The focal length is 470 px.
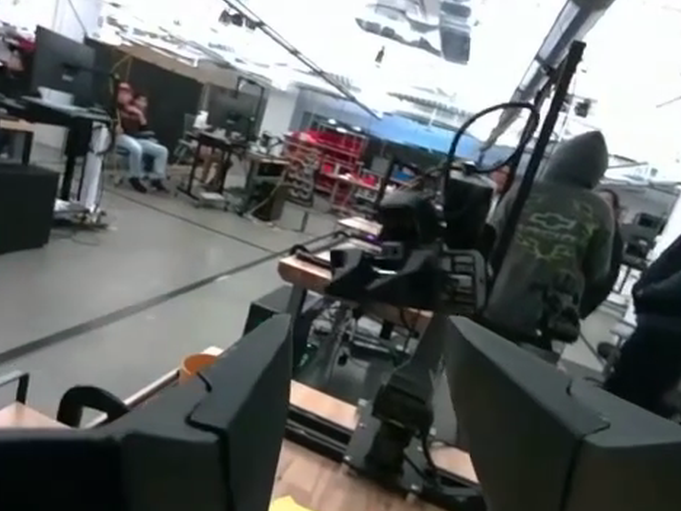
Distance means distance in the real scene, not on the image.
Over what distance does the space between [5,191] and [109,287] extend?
2.977 feet

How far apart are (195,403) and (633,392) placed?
2870 mm

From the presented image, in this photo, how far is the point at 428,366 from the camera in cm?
74.3

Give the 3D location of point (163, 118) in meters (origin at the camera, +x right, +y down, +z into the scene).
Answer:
(-2.090, -1.614, 5.509)

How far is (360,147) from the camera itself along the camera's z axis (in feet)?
18.413

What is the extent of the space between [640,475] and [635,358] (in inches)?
110.23

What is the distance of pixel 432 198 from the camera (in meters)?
0.492

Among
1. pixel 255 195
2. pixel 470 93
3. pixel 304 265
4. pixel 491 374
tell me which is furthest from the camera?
pixel 255 195

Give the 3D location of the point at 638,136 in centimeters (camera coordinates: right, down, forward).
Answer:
(286.8, -115.0, 454.7)

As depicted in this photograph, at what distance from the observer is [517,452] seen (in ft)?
0.240

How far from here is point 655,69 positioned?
433.8 centimetres

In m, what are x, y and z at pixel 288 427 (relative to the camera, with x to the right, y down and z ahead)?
(-0.087, 0.286, 0.782)

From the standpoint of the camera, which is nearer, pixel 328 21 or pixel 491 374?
pixel 491 374

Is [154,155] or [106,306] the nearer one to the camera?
[106,306]

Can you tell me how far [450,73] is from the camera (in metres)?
5.216

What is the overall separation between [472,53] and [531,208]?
386.1cm

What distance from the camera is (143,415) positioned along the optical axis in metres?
0.062

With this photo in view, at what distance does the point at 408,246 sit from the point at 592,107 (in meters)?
4.995

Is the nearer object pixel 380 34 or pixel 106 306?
pixel 106 306

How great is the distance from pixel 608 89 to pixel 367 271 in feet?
16.516

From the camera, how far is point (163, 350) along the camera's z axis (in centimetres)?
266.1

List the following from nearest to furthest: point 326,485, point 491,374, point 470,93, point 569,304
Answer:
point 491,374, point 326,485, point 569,304, point 470,93

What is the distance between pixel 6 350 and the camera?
223.2 cm
